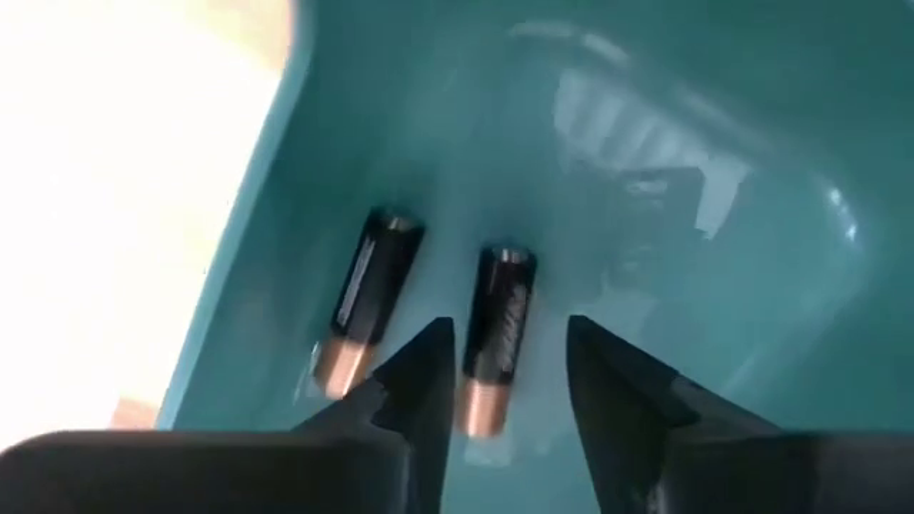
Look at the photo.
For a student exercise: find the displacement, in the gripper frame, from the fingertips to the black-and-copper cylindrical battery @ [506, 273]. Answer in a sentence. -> I can touch the black-and-copper cylindrical battery @ [506, 273] with my fingertips by moving 0 mm to the left, 15 mm up and 6 mm forward.
